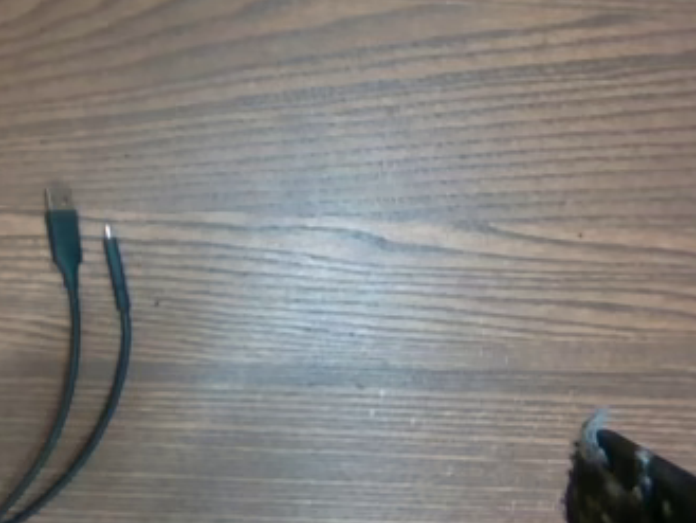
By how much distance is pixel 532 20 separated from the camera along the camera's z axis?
384mm

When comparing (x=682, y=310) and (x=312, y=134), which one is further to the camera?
(x=682, y=310)

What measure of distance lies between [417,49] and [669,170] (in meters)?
0.15

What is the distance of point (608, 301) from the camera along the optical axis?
373 millimetres

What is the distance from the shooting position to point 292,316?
33.9 cm

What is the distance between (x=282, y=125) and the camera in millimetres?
349

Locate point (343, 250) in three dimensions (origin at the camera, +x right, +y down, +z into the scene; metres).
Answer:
(-0.003, -0.006, 0.348)

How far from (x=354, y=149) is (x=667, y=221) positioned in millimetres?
169

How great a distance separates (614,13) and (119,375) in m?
0.33

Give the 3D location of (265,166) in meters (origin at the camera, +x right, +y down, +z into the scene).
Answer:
(-0.042, -0.048, 0.344)

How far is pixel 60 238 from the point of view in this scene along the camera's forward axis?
313 mm

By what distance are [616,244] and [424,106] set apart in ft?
0.40

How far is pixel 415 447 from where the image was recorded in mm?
344

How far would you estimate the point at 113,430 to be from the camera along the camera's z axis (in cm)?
31.6

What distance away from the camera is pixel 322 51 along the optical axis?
0.36 m

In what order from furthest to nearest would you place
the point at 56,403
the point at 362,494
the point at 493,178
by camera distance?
the point at 493,178
the point at 362,494
the point at 56,403

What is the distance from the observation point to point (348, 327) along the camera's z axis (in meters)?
0.34

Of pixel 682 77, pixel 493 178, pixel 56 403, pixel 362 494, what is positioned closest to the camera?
pixel 56 403

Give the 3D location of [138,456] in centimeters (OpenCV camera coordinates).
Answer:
(-9.8, 9.1, 31.7)

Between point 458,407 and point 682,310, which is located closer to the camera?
point 458,407

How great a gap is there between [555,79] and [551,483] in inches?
8.14

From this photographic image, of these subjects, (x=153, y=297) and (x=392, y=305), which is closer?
(x=153, y=297)

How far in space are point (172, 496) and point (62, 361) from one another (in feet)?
0.27
